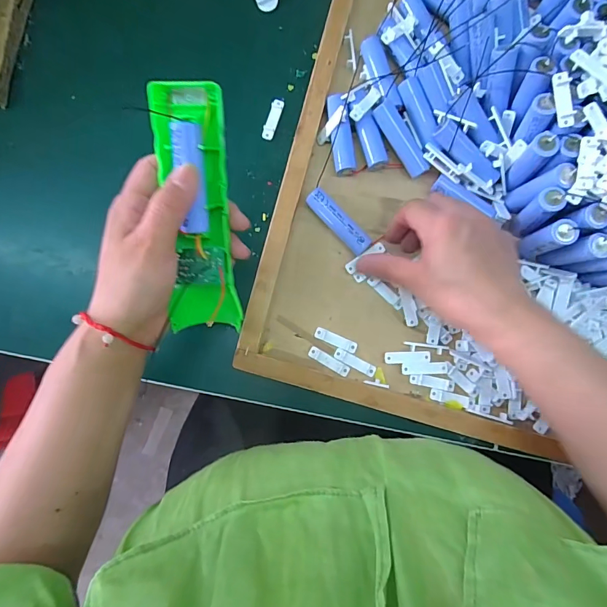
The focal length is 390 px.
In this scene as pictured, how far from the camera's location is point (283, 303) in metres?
0.342

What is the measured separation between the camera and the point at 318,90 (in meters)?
0.343

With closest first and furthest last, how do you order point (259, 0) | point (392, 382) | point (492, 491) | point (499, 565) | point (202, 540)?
point (499, 565) < point (202, 540) < point (492, 491) < point (392, 382) < point (259, 0)

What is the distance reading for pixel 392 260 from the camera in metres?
0.298

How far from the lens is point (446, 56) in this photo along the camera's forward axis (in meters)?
0.322

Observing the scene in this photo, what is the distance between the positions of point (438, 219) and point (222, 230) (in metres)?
0.149

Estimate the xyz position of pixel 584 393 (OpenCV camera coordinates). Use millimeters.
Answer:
(171, 55, 239)

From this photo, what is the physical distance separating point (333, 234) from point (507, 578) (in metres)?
0.254

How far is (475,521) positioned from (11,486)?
275 millimetres

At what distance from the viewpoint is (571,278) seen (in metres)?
0.309

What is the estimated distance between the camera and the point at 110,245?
24.1 cm

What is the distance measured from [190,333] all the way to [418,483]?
0.783 ft

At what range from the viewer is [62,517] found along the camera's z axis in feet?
0.831

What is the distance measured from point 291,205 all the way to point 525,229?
194mm

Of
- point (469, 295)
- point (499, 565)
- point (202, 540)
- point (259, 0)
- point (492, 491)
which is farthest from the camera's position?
point (259, 0)

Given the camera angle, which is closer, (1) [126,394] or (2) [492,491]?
(2) [492,491]

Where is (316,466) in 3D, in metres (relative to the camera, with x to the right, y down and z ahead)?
(0.008, 0.099, 0.239)

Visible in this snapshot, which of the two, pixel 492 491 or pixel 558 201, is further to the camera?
pixel 558 201

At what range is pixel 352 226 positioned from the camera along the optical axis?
32.9cm

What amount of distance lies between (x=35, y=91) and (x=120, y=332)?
29.4cm

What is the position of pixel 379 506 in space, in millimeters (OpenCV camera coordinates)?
(39, 106, 205)

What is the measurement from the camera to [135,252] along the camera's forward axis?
0.233 meters

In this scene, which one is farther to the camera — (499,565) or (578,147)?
(578,147)
